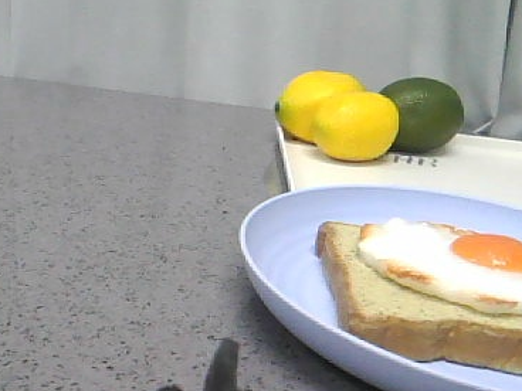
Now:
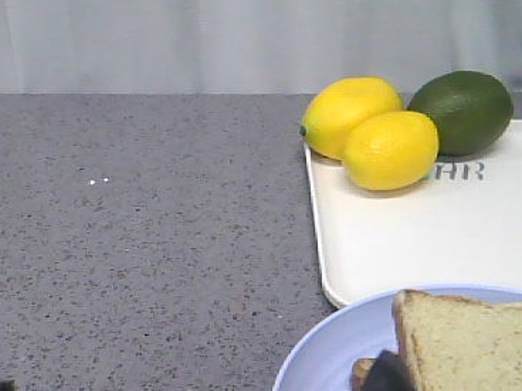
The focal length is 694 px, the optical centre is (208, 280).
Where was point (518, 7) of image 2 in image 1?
[468, 51]
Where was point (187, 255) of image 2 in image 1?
[163, 176]
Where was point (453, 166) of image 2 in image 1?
[409, 157]
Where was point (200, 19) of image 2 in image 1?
[189, 27]
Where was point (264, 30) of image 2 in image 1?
[245, 46]
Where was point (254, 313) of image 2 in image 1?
[225, 212]
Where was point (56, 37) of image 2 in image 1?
[53, 27]
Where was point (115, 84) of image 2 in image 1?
[102, 80]
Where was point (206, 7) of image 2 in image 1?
[195, 18]
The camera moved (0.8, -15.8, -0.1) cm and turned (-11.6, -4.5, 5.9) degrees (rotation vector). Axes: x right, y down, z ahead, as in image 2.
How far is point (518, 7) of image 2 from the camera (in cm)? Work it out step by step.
Same point in image 1: (468, 51)
Lens distortion: small
With the camera's turn undone = (468, 51) rotated by (11.6, 4.5, -5.9) degrees = (526, -163)
Parallax in y = -163 − 7 = -170 px
Pixels from centre = -163 − 280 = -443 px
Depth = (focal length × move down − pixels from centre × move ahead) / parallax = (694 × (-15.8) − (-443) × (-0.1)) / (-170) = (-10965.2 − 44.3) / (-170) = -11009.5 / (-170) = 64.8 cm
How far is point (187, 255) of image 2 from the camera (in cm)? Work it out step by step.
Same point in image 1: (163, 176)
Lens distortion: small
With the camera's turn undone = (163, 176) rotated by (11.6, 4.5, -5.9) degrees = (198, 29)
Parallax in y = 29 − 255 = -226 px
Pixels from centre = 29 − 280 = -251 px
Depth = (focal length × move down − pixels from centre × move ahead) / parallax = (694 × (-15.8) − (-251) × (-0.1)) / (-226) = (-10965.2 − 25.1) / (-226) = -10990.3 / (-226) = 48.6 cm
